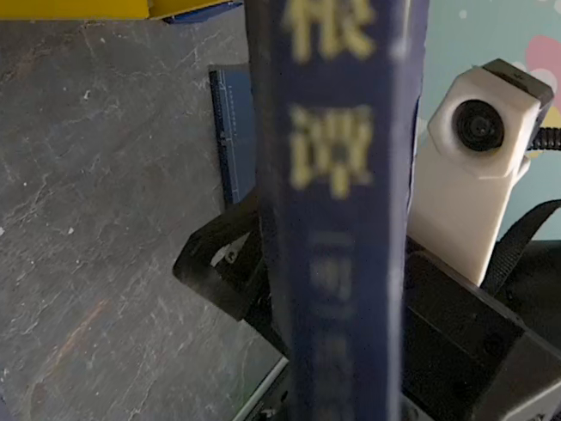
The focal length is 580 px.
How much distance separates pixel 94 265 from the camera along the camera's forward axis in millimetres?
446

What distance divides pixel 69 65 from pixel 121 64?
0.177 ft

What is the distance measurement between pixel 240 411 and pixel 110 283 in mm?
207

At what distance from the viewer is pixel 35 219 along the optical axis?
0.404 metres

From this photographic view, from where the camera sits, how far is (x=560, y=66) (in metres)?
0.650

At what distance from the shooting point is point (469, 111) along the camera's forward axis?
0.222 metres

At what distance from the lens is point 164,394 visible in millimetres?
502

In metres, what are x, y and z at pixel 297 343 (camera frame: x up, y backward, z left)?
(-0.011, -0.055, -0.002)

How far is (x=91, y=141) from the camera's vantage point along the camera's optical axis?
17.57 inches

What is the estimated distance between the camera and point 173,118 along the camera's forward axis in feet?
1.730

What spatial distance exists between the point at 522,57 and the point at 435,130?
51.9 centimetres

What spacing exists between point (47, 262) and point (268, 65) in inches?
15.68

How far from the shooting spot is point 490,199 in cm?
22.7

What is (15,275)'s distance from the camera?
392mm

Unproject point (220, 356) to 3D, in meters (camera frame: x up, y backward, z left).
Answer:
(-0.121, -0.570, 0.052)

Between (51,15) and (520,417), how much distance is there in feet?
1.227

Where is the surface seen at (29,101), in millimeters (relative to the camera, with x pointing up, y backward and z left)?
(71, -400, 166)
